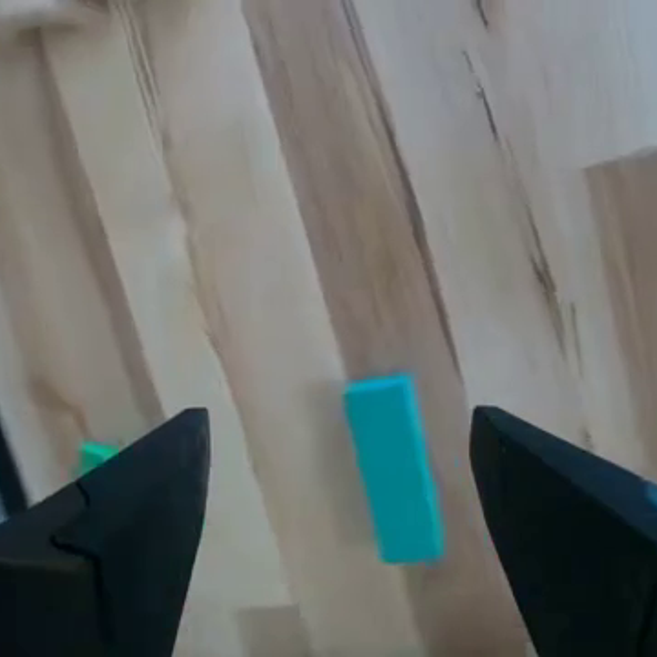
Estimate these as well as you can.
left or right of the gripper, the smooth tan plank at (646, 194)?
right

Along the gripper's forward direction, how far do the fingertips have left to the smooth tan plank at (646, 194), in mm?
103 mm

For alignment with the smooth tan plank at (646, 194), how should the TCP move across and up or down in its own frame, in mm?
right 107 mm / up 30 mm

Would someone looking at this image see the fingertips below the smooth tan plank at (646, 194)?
yes

